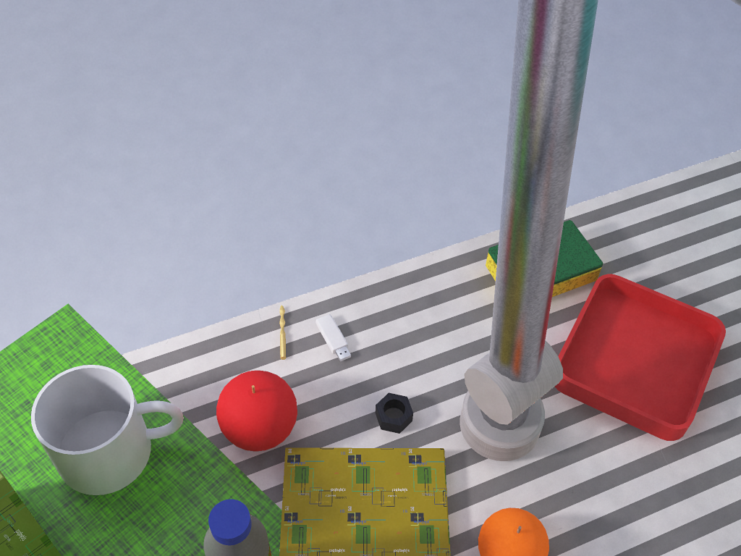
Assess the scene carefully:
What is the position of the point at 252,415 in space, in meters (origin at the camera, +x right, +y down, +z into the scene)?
(-0.105, 0.122, 0.812)

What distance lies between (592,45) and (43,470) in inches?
87.91

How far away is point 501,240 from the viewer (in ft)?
2.192

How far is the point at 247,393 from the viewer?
0.820 metres

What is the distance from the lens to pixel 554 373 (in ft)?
2.598

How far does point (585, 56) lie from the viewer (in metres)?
0.537

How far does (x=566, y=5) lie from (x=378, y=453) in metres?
0.478

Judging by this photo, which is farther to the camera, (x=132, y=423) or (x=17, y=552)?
(x=132, y=423)

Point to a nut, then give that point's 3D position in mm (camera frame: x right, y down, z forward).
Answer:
(396, 403), at (25, 122, 884)

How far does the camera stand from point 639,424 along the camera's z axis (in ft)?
2.879

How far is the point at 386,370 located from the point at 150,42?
200.3 cm

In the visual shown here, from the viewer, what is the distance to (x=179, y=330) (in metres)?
2.053

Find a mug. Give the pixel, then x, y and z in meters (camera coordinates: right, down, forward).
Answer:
(90, 421), at (-0.268, 0.138, 0.872)

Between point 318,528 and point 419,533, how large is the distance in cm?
8.9

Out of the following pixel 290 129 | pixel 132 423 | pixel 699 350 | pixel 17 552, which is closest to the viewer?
pixel 17 552

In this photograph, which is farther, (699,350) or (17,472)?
(699,350)

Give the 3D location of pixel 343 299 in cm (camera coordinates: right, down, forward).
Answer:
(-2.9, 2.3, 96.8)

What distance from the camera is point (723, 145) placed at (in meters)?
2.435

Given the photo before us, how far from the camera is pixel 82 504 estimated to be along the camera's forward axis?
82.7 cm
